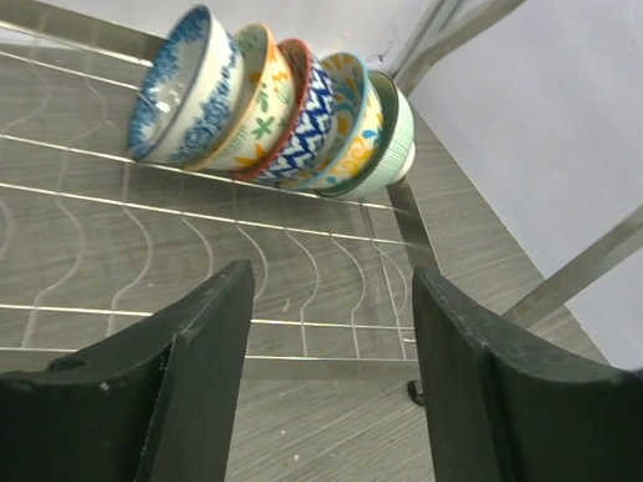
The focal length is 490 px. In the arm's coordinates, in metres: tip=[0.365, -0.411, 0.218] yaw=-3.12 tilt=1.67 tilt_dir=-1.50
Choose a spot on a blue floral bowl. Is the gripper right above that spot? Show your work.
Blue floral bowl: at (190, 93)
Where the gripper would land: (178, 477)
Offset right in the picture ~ -0.064 m (measured in the arm's xy plane; from this camera angle, the point appears right of the landing spot)
Offset up in the picture ~ 0.171 m
Picture right, in the arm's axes = (cos(yaw), sin(yaw)) = (cos(-3.12), sin(-3.12)) = (-1.000, -0.022)
Picture up, in the arm's axes = (-sin(yaw), cos(yaw)) = (0.022, -1.000)
Move = offset right * picture right + offset up * picture up = -0.064 * (-1.000, -0.022) + 0.171 * (0.022, -1.000) = (0.068, -0.170) m
Goal = tip + move = (0.365, -0.411) + (0.068, -0.170) = (0.433, -0.581) m
Distance to move = sqrt(0.068**2 + (-0.170)**2) = 0.183 m
Lined up (within 0.02 m)? 0.183 >= 0.02, so no
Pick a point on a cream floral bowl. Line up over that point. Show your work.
Cream floral bowl: at (265, 113)
Where the gripper would land: (178, 477)
Offset right in the picture ~ -0.017 m (measured in the arm's xy plane; from this camera angle, the point appears right of the landing spot)
Offset up in the picture ~ 0.185 m
Picture right, in the arm's axes = (cos(yaw), sin(yaw)) = (cos(-3.12), sin(-3.12)) = (-1.000, -0.022)
Picture up, in the arm's axes = (-sin(yaw), cos(yaw)) = (0.022, -1.000)
Move = offset right * picture right + offset up * picture up = -0.017 * (-1.000, -0.022) + 0.185 * (0.022, -1.000) = (0.021, -0.185) m
Goal = tip + move = (0.365, -0.411) + (0.021, -0.185) = (0.386, -0.596) m
Distance to move = sqrt(0.021**2 + (-0.185)**2) = 0.186 m
Already lined up (within 0.02 m)? 0.186 >= 0.02, so no
